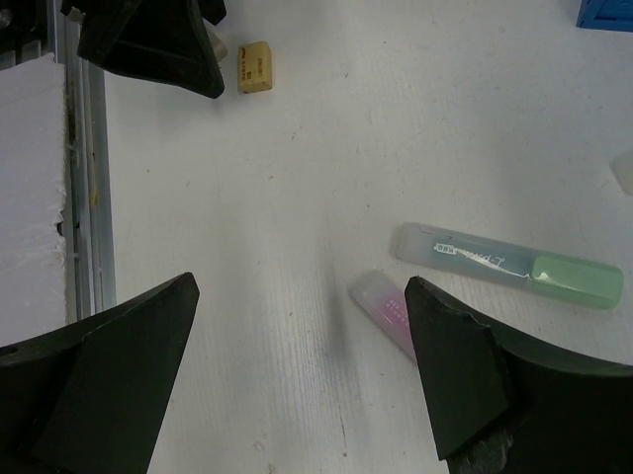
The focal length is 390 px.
Q1. For this image, determine the depth of the green-capped highlighter at 509,265. Don't use digits.
A1. Two hundred fourteen millimetres.

Q2. Could you estimate how far the pink-tinted pen at 385,309 is from the camera? Don't use digits.
A2. Two hundred twenty-nine millimetres.

Q3. From this vantage point, how far off is point 458,46? Don't use digits.
A3. Two hundred fifty-five millimetres.

Q4. camera to point 388,276 distance pls
Don't use digits.
A4. Two hundred thirty-nine millimetres.

Q5. Distance from the pink-tinted pen at 385,309 to the green-capped highlighter at 509,265? Don't use digits.
A5. Seventy-four millimetres.

Q6. Estimate how far from the lens point 567,154 is. Don't use digits.
A6. Two hundred twenty-seven millimetres.

Q7. How far back from the lens is point 17,62? Don't use digits.
A7. Three hundred sixty-two millimetres.

Q8. Need to know the nearer one: point 480,59 or point 11,338.
A8. Point 480,59.

